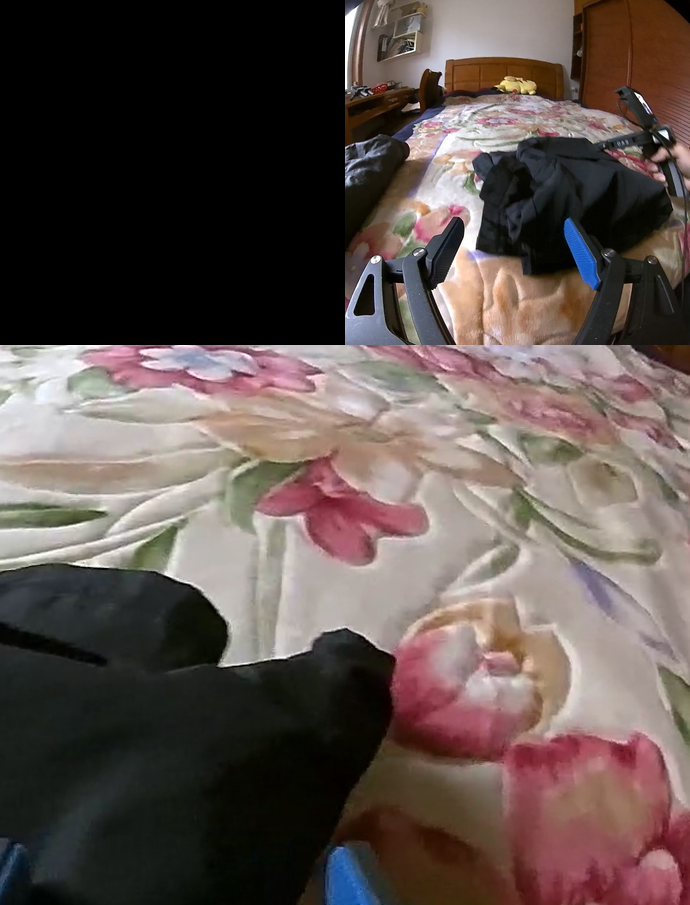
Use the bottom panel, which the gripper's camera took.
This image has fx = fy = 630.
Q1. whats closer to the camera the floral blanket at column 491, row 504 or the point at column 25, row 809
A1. point at column 25, row 809

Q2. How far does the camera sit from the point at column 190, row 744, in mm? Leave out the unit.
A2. 146

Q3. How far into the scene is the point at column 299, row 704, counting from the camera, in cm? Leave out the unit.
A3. 17.4

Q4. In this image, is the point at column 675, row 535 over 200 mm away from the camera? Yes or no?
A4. Yes.

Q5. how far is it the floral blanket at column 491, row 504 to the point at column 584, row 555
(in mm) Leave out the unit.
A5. 67

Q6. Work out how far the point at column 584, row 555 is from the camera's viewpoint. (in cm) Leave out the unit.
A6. 39.6

